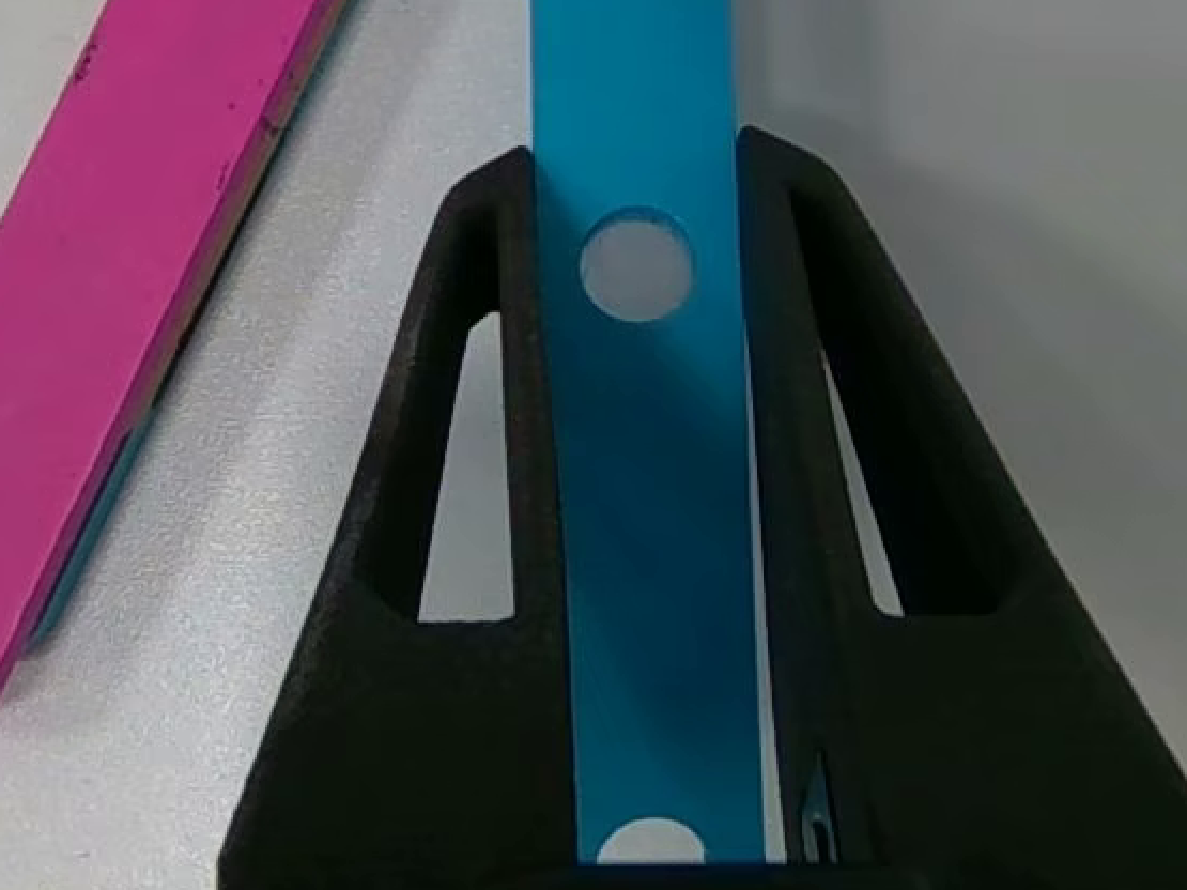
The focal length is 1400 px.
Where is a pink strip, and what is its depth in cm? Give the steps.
Location: (219, 16)
Edges: (62, 96), (253, 189)
Size in pixels = √((253 - 62)² + (189 - 96)²) = 212 px
Physical size ≈ 2.1 cm
Depth = focal length · physical size / size in pixels = 1400 · 2.1 / 212 = 13.9 cm
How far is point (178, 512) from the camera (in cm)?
14.1
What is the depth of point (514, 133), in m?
0.14
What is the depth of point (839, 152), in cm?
13.8
